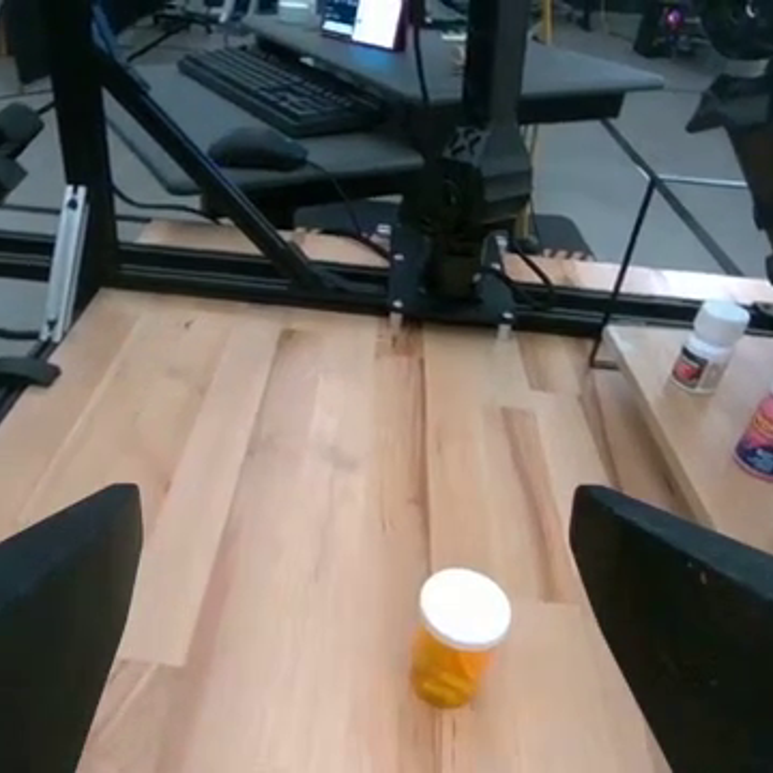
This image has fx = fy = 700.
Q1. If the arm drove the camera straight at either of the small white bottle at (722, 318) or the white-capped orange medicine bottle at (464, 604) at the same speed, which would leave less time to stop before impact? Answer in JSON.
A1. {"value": "the white-capped orange medicine bottle"}

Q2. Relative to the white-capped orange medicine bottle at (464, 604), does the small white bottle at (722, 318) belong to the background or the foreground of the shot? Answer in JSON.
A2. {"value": "the background"}

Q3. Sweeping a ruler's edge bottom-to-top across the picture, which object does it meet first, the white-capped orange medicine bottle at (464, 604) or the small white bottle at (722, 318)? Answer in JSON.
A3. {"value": "the white-capped orange medicine bottle"}

